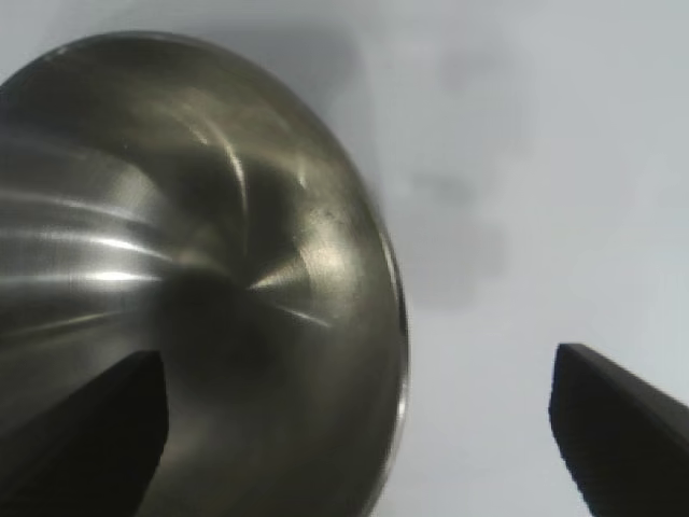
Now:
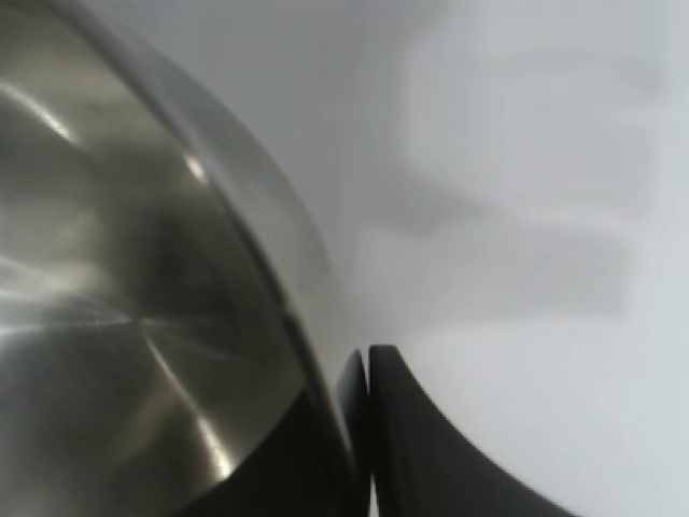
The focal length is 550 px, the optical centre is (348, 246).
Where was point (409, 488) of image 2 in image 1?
on the gripper
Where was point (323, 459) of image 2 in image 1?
on the gripper
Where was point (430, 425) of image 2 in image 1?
on the gripper
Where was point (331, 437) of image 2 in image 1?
on the gripper
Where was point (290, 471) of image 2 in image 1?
on the gripper
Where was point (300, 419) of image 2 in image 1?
on the gripper
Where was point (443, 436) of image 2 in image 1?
on the gripper
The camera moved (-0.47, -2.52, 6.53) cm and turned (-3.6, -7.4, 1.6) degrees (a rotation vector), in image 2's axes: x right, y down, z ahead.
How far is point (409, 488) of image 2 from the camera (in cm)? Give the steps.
Same point in image 1: it moves with the camera, so can't triangulate
Depth by eye ≈ 6.8 cm
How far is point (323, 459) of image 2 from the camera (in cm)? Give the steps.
Same point in image 1: it moves with the camera, so can't triangulate
Depth by eye ≈ 7.6 cm
